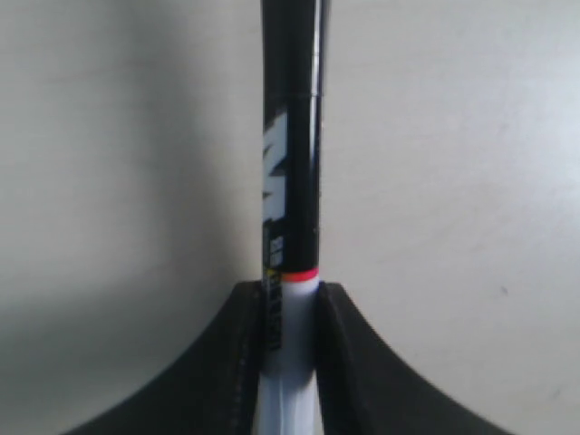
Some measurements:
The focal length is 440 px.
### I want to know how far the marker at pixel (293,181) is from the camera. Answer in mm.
93

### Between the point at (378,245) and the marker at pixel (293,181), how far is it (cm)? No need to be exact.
5

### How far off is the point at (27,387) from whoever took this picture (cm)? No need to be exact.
11

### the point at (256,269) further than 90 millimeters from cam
yes

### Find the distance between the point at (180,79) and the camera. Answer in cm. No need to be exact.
11

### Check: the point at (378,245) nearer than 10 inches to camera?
yes

